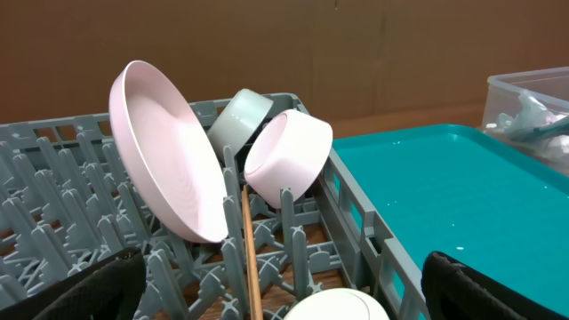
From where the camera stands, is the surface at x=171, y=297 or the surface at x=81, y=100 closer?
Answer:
I'd say the surface at x=171, y=297.
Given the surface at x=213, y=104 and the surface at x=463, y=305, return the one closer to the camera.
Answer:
Going with the surface at x=463, y=305.
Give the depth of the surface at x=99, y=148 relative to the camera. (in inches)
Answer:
I'd estimate 18.5 inches.
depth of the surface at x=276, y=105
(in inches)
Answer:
It's about 19.1 inches away.
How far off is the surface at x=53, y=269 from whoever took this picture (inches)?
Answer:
10.0 inches or so.
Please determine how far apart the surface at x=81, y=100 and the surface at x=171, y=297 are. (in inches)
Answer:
About 19.4 inches apart.
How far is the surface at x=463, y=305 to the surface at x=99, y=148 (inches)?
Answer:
20.9 inches or so.
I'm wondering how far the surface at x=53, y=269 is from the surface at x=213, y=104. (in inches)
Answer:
Straight line: 12.0 inches.
